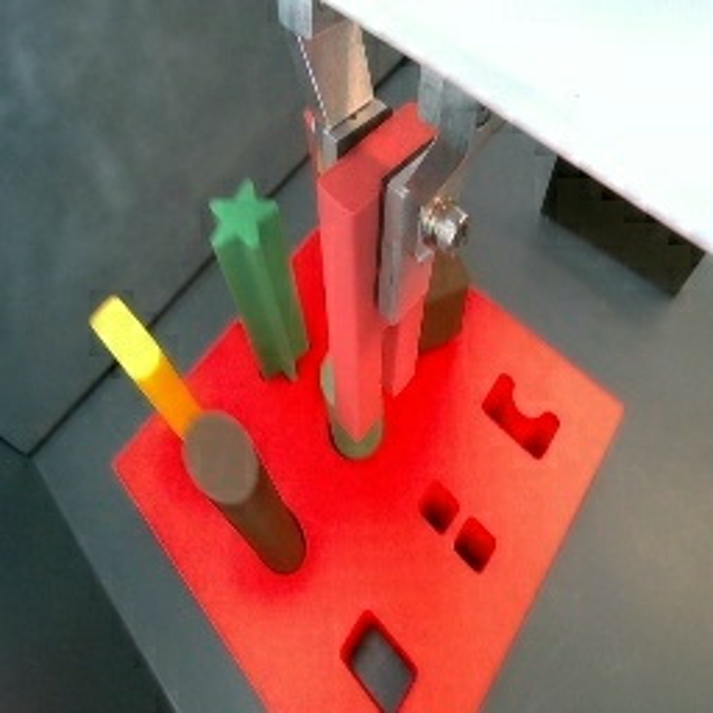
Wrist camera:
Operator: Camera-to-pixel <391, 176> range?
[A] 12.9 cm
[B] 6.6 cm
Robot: A
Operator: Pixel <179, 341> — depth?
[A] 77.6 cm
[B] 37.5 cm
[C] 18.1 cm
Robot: B
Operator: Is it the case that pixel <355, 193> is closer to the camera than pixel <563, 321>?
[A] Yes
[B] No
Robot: A
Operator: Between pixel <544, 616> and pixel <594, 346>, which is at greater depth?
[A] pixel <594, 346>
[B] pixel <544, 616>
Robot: A
